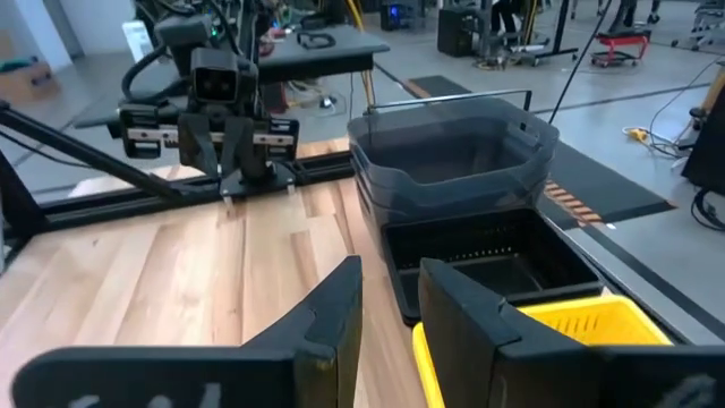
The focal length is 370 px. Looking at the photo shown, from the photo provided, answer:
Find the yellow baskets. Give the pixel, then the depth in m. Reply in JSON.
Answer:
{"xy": [578, 323], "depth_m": 0.261}

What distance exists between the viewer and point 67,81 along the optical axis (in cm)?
418.5

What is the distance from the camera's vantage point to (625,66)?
358.7 centimetres

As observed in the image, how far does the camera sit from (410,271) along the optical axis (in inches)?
14.90

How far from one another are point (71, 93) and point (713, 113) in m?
5.134

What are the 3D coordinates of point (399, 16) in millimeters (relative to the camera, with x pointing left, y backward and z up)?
(-556, -5208, 2681)

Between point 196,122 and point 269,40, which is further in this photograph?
point 269,40

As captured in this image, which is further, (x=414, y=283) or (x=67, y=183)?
(x=67, y=183)

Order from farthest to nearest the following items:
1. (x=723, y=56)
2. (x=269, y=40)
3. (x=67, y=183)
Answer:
(x=723, y=56)
(x=67, y=183)
(x=269, y=40)

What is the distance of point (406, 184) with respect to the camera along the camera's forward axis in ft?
1.093

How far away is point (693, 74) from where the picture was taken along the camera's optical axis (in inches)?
127.57

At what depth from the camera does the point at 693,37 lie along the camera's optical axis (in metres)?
3.782

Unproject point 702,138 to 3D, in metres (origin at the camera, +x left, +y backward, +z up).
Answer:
(-1.700, -1.806, 0.327)

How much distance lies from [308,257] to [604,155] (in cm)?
230.6

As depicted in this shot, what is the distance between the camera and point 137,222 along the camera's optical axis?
1.907 feet

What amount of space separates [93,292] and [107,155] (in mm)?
212

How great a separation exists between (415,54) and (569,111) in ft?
7.229

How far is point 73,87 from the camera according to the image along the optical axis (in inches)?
155.65
